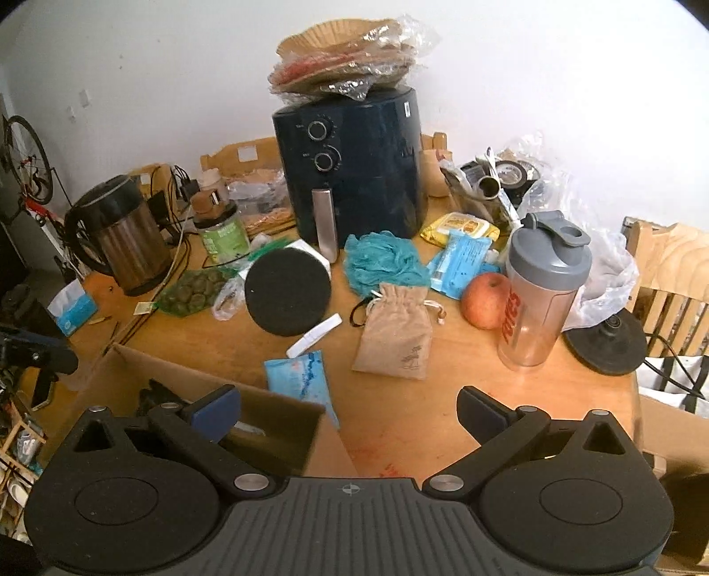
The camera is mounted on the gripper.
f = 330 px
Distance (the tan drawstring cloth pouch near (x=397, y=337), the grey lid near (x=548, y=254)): 22.7 centimeters.
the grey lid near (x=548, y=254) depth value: 27.2 centimeters.
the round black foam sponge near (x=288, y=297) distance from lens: 46.7 centimeters.
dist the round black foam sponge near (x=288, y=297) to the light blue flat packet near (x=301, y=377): 11.8 centimeters.
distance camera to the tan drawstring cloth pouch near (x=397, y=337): 43.9 centimeters.
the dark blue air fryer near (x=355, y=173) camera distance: 51.6 centimeters.
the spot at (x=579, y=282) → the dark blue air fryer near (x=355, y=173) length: 38.3 centimeters.
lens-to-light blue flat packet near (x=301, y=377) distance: 41.6 centimeters.
